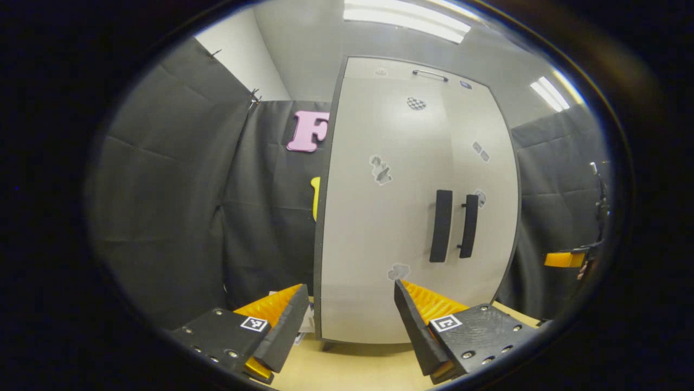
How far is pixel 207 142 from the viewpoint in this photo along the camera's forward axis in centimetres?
64.3

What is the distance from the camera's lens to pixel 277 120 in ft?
3.114

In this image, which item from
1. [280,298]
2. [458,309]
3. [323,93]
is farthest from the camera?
[323,93]

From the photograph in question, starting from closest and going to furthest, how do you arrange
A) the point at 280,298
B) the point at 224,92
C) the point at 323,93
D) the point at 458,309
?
the point at 458,309
the point at 280,298
the point at 224,92
the point at 323,93

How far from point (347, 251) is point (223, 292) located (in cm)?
86.5

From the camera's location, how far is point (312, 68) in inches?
56.18

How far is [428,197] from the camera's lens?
1.055 ft

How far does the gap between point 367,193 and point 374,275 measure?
0.629 feet

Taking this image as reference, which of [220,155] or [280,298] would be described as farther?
[220,155]

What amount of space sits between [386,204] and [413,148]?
14.8 cm

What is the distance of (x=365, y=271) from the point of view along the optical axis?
325 mm

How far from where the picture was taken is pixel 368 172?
34.4 cm

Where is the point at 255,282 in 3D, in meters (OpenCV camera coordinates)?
(-0.497, 0.520, 0.740)

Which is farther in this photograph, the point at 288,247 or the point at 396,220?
the point at 288,247

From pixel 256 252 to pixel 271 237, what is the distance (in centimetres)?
13.1

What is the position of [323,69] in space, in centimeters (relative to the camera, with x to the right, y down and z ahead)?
(-27.4, -166.5, 145.6)

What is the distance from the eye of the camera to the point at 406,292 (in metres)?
0.112

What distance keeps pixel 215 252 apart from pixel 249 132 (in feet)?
2.681

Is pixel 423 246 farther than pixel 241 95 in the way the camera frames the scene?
No

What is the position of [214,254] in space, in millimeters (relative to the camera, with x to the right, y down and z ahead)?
(-675, 332, 646)

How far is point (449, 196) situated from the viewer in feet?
0.907

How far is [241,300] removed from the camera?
686 millimetres

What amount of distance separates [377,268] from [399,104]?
428 mm
